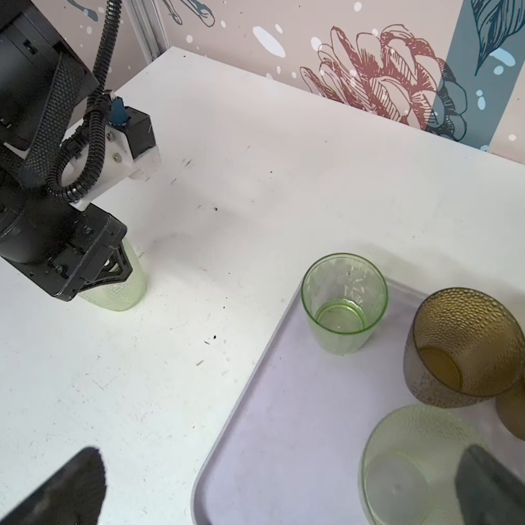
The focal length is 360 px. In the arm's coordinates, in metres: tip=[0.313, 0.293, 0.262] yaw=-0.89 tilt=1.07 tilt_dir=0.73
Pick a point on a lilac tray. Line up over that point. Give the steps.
Lilac tray: pixel (270, 442)
Spot straight below the gripper: (309, 502)
Gap right in the image ≈ -0.032 m
Gap up in the image ≈ 0.043 m
Image right, in the arm's axes = (cos(yaw), sin(yaw)) = (cos(-0.89), sin(-0.89)) = (0.629, -0.777)
Image up, in the arm's axes = (-sin(yaw), cos(yaw)) = (0.777, 0.629)
Move = gap right × image right + gap up × image up = -0.032 × (0.629, -0.777) + 0.043 × (0.777, 0.629) = (0.013, 0.052) m
Goal = tip + move = (0.313, 0.293) + (0.013, 0.052) = (0.326, 0.345) m
Distance to move = √(0.013² + 0.052²) = 0.054 m
Lined up to begin with (within 0.02 m)? 0.054 ≥ 0.02, so no
